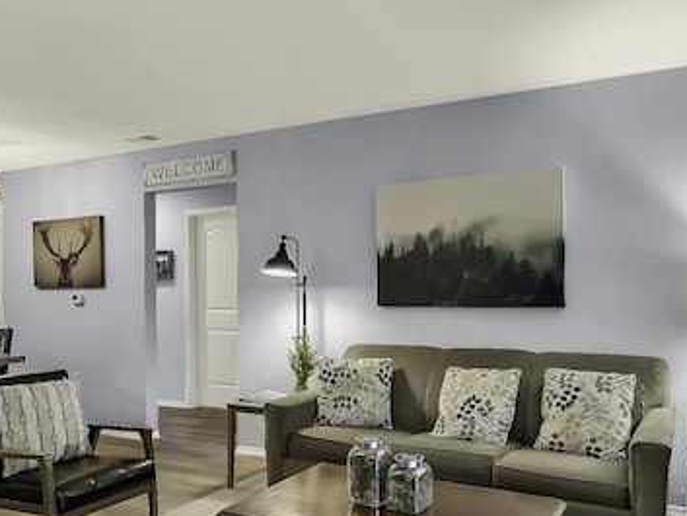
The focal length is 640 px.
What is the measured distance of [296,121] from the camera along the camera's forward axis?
475cm

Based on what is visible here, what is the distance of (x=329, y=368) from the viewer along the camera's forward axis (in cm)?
395

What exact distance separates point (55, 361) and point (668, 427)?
5526 millimetres

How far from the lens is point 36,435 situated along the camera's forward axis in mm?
3256

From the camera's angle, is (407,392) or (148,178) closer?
(407,392)

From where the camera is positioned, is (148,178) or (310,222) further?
(148,178)

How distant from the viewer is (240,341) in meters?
5.07

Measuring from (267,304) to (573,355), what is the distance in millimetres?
2390

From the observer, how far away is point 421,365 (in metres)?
3.95

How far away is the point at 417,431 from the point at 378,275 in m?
1.14

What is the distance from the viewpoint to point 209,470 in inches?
180

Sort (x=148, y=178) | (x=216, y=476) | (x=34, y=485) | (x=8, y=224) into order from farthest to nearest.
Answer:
(x=8, y=224) > (x=148, y=178) > (x=216, y=476) > (x=34, y=485)

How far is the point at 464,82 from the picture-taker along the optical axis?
3.81m

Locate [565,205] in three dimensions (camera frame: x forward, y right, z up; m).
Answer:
(3.76, 1.34, 0.31)

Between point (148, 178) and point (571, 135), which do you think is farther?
point (148, 178)

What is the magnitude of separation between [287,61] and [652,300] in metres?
2.42

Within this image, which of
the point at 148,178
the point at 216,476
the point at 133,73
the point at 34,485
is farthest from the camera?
the point at 148,178

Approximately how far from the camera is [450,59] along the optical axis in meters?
3.43

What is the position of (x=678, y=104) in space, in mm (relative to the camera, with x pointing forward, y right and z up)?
(3470, 1865, 852)

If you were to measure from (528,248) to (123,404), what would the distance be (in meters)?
3.90

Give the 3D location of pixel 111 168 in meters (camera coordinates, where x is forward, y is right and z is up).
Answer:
(5.93, -2.04, 0.78)

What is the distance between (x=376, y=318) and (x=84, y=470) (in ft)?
6.76

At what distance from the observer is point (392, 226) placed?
4342mm
